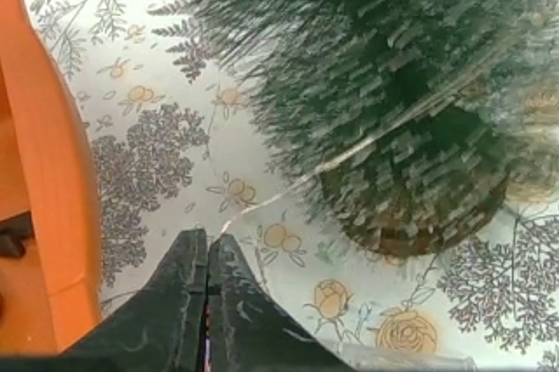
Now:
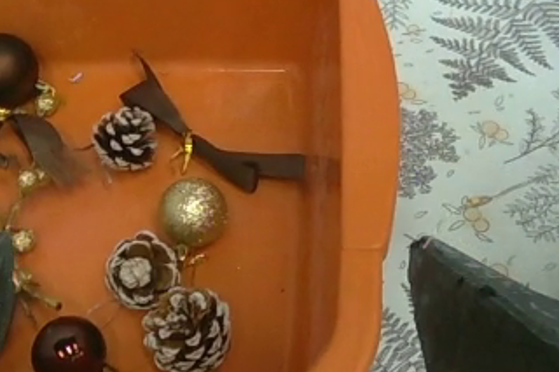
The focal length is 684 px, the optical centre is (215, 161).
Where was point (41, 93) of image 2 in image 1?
out of view
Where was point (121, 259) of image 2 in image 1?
out of view
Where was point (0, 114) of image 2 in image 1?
out of view
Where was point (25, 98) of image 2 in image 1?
out of view
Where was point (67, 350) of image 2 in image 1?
out of view
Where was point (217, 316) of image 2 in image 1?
out of view
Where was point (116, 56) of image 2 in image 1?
out of view
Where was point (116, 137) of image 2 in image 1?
out of view
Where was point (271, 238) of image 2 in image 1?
hidden
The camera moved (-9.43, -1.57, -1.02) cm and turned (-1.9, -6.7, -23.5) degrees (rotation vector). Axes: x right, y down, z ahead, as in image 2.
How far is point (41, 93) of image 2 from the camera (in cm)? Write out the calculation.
Match in image 1: out of view, so can't triangulate
Depth by eye ≈ 45.2 cm
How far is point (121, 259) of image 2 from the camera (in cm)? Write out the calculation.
Match in image 1: out of view, so can't triangulate
Depth by eye ≈ 34.8 cm
